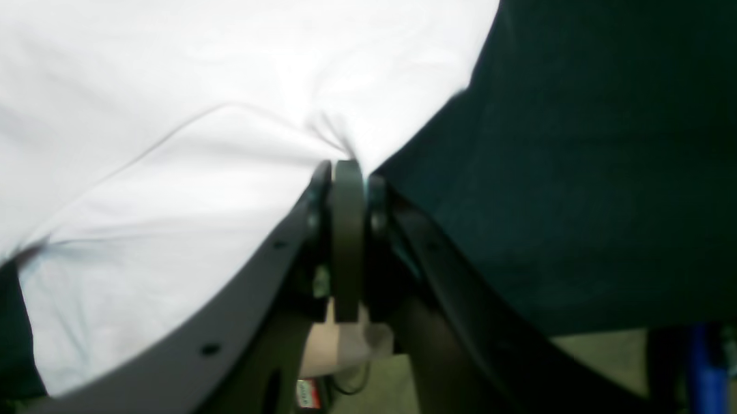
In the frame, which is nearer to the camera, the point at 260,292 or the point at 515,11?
the point at 260,292

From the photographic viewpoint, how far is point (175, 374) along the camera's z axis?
0.170 feet

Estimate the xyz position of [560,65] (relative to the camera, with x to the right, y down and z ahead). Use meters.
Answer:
(0.081, -0.060, 0.161)

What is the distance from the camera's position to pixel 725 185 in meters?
0.16

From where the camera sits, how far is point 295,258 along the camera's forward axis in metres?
0.08

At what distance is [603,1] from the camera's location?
15.7 centimetres

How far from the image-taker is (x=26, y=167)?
0.564ft

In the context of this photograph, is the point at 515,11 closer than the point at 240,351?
No

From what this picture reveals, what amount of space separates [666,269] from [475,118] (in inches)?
4.08

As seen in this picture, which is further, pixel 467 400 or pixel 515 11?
pixel 515 11

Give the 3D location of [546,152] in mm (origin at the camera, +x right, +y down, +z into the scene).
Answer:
(77, -24, 165)

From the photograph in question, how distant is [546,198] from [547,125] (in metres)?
0.03

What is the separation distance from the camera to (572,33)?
0.16m

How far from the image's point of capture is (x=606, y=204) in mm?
163

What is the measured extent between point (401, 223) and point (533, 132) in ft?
0.34

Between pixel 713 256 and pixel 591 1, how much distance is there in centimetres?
11.8

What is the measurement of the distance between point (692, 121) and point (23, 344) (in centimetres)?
36.2

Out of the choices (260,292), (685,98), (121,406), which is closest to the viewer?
(121,406)

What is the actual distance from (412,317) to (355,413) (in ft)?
3.37

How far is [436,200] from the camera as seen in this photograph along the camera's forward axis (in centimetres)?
17.3

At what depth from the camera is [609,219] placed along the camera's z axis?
0.533ft

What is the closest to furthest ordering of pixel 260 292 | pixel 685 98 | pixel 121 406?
1. pixel 121 406
2. pixel 260 292
3. pixel 685 98

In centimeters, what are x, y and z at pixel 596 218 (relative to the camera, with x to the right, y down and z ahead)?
(9.8, 0.5, 16.3)
